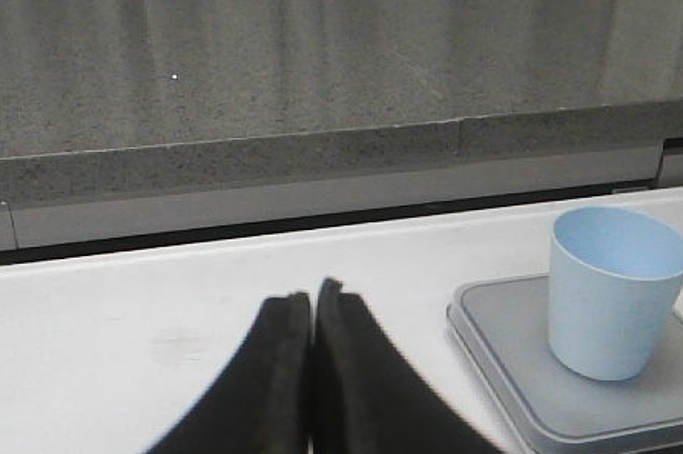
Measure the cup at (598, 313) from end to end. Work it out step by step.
Actual size: about 10.2 cm
Edges: (579, 373), (633, 210)
Apparent size = sqrt((633 - 579)^2 + (373 - 210)^2) = 172 px
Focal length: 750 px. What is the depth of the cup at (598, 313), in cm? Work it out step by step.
Depth = focal length * actual size / apparent size = 750 * 10.2 / 172 = 44.5 cm
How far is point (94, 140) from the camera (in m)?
0.60
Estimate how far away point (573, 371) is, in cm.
45.2
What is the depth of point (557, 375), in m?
0.45
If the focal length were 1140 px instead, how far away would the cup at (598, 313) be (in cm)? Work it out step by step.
Depth = focal length * actual size / apparent size = 1140 * 10.2 / 172 = 67.6 cm
